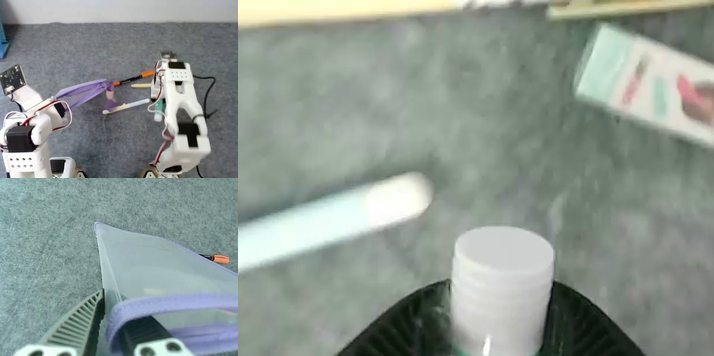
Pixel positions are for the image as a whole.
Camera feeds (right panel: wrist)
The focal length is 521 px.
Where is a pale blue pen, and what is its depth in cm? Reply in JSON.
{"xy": [287, 234], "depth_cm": 14.0}
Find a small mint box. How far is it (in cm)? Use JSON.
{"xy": [710, 100], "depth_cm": 11.6}
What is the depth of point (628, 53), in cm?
11.2
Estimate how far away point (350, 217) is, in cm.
13.7
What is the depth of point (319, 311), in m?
0.164
